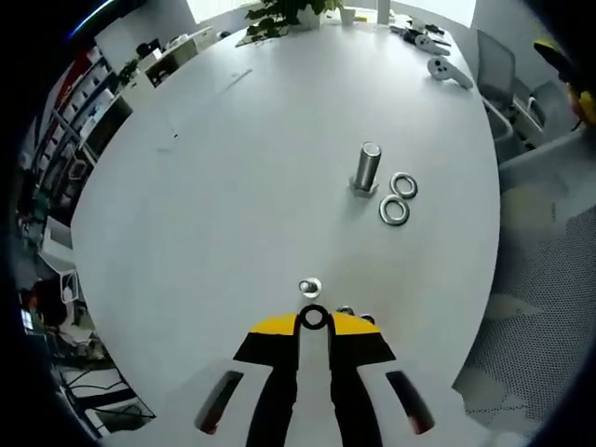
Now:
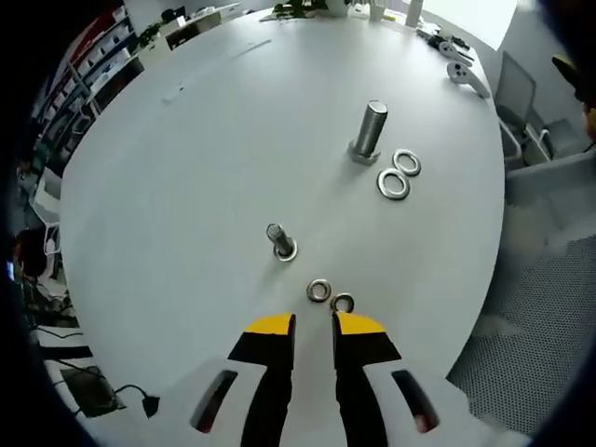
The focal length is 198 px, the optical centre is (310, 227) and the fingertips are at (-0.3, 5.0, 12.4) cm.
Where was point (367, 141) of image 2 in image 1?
[365, 178]
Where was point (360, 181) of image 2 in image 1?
[364, 213]
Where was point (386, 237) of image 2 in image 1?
[393, 260]
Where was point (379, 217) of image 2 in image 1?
[384, 243]
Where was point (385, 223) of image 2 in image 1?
[390, 248]
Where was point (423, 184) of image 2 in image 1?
[421, 204]
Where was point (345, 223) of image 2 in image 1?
[356, 255]
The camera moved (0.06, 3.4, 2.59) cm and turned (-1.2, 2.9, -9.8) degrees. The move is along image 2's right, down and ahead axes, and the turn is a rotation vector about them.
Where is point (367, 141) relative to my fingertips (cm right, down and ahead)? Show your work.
Same point in image 1: (365, 178)
Lens distortion: too large to triangulate
Depth ≈ 16.0 cm
Right of the camera ≈ 5.1 cm
Down from the camera ≈ -7.7 cm
From the fingertips = (right, down, depth) - fingertips = (5.1, -7.7, 16.0) - (-0.3, 5.0, 12.4) = (5.4, -12.7, 3.6) cm
If I closed now, would that point be between the fingertips? no
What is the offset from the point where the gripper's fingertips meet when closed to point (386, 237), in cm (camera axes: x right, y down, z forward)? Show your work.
Same point in image 1: (393, 260)
Lens distortion: too large to triangulate
Depth ≈ 16.6 cm
Right of the camera ≈ 6.8 cm
Down from the camera ≈ 0.8 cm
From the fingertips = (right, down, depth) - fingertips = (6.8, 0.8, 16.6) - (-0.3, 5.0, 12.4) = (7.1, -4.2, 4.2) cm
If I closed now, would that point be between the fingertips? no
